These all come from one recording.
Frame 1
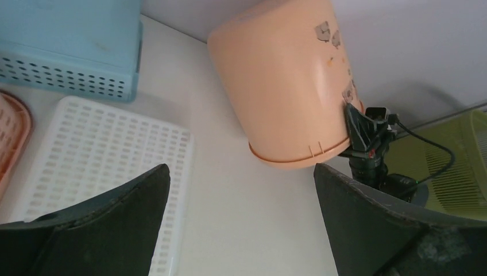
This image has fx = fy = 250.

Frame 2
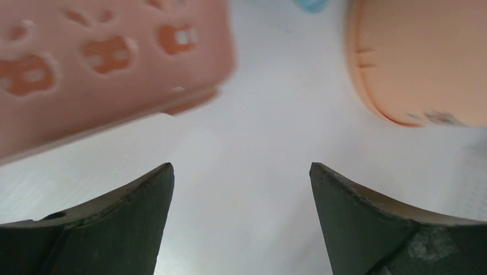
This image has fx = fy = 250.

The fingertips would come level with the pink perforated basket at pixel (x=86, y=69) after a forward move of 96 mm.
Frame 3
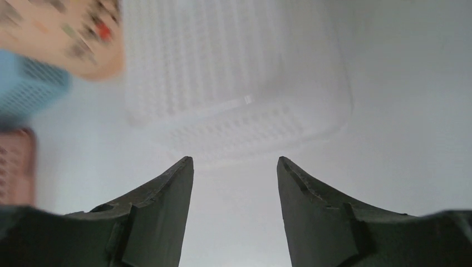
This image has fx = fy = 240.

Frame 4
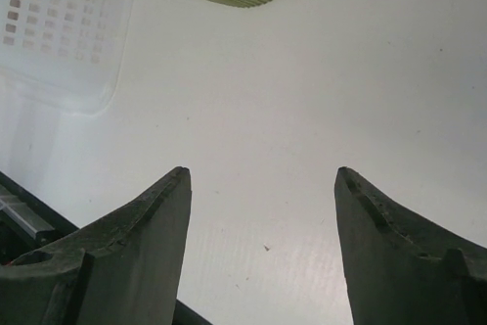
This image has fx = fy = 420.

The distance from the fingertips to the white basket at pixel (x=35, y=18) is 303 mm.
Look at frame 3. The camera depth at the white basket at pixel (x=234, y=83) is 212 mm.
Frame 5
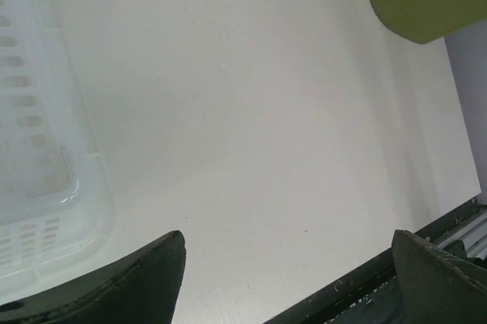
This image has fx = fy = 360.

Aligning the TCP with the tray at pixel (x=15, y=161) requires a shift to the left.
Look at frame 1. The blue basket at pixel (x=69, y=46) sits 387 mm from the gripper's fingertips.
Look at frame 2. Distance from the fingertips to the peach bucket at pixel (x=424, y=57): 204 mm.
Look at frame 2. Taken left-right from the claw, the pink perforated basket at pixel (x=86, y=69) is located 132 mm to the left.
